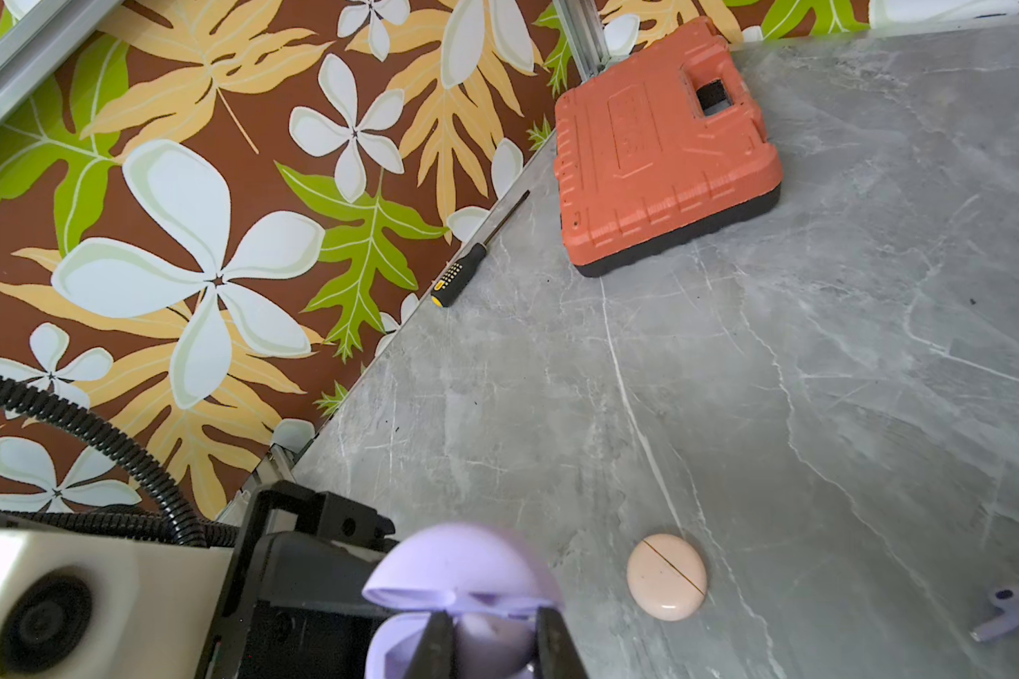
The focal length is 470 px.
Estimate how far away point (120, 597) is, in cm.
11.0
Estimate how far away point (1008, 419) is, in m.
0.267
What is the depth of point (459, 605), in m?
0.104
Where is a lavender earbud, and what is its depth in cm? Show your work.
Position in the image: (1009, 597)
Opposite edges: (990, 640), (1018, 585)
Size in pixels = sqrt((1018 - 990)^2 + (640 - 585)^2) = 62 px
True size: about 2.9 cm
Distance = focal length * true size / size in pixels = 470 * 2.9 / 62 = 22.0 cm
